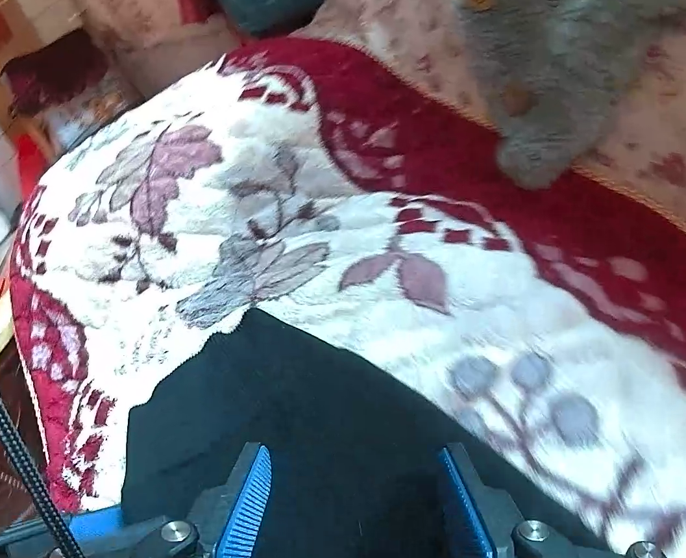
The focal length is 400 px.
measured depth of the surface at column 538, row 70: 26 centimetres
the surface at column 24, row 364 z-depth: 31 centimetres
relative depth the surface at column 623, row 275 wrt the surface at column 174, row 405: 5 centimetres
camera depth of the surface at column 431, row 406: 15 centimetres
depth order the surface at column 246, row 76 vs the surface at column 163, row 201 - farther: the surface at column 246, row 76
